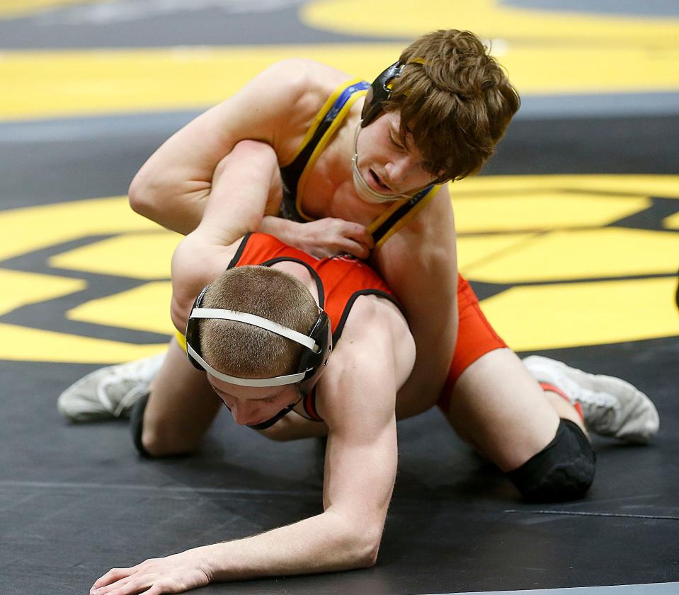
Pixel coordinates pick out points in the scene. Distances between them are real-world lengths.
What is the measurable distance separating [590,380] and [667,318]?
176 centimetres

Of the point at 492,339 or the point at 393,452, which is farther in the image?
the point at 492,339

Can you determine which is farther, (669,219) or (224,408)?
(669,219)

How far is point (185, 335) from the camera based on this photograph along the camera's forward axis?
190 inches

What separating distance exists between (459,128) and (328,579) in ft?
3.60

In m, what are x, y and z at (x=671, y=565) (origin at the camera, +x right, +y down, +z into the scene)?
(0.72, 0.58, 4.47)

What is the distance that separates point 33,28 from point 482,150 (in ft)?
84.6

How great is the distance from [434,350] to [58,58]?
61.1ft

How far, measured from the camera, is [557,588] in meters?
4.24

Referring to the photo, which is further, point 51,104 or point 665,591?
point 51,104

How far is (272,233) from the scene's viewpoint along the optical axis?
17.8 feet

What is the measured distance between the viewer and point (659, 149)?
14.0 m

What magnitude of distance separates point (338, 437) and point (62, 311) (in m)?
4.33

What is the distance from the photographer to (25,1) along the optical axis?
3972 cm

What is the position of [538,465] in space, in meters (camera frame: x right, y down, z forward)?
(0.53, 0.44, 5.46)

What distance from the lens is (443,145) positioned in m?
4.73

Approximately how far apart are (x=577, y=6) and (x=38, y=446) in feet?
86.5

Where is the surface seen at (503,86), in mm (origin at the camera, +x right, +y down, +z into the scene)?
(394, -506, 4937)

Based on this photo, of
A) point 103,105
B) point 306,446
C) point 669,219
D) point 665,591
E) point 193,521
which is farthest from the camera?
point 103,105

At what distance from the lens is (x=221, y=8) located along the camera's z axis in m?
35.9

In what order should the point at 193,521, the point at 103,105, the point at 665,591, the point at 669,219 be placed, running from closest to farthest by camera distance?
the point at 665,591, the point at 193,521, the point at 669,219, the point at 103,105

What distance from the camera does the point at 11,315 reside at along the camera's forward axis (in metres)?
8.66

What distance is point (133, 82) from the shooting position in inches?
795
